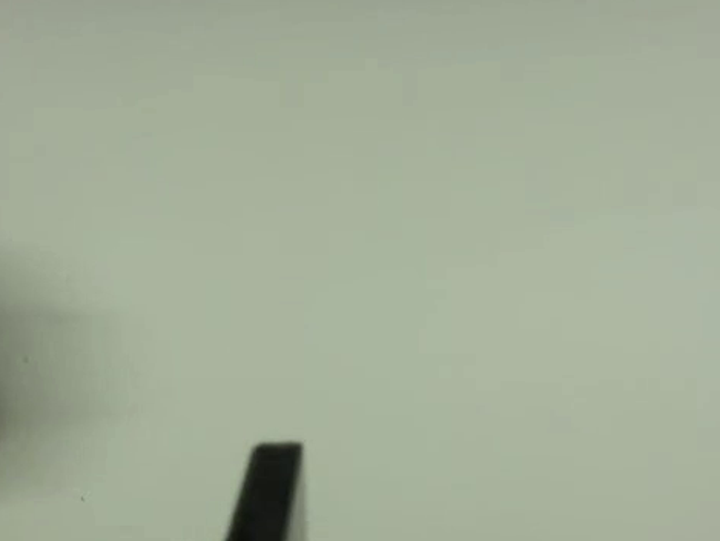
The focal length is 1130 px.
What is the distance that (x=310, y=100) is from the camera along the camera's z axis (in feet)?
1.412

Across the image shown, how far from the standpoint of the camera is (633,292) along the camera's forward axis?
1.408 ft

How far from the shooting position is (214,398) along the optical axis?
0.464 m

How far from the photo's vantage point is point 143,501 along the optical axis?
48.0 cm

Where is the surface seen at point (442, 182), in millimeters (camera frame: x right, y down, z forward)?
(32, -33, 430)

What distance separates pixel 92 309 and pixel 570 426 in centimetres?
19.9

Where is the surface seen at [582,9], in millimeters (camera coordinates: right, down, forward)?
(80, -93, 408)

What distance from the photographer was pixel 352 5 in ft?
1.378

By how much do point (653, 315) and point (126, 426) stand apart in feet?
0.723

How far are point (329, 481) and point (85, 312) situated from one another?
12.2 cm

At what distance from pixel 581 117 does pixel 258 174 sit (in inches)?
4.88

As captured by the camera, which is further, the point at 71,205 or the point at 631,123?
the point at 71,205

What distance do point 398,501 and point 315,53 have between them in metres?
0.184

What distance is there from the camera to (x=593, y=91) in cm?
41.4

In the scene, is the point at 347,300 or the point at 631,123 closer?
the point at 631,123

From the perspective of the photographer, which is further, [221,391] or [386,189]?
[221,391]

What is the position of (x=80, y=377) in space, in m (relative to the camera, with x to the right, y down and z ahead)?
(-0.116, 0.045, 0.470)

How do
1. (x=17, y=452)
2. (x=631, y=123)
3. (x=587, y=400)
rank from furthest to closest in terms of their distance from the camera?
(x=17, y=452) → (x=587, y=400) → (x=631, y=123)

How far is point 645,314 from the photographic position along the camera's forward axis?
43.0 cm

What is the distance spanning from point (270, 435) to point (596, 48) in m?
0.200

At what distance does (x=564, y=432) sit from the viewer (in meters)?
0.446

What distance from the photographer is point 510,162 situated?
1.392 feet

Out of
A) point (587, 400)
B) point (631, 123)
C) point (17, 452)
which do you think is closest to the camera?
point (631, 123)
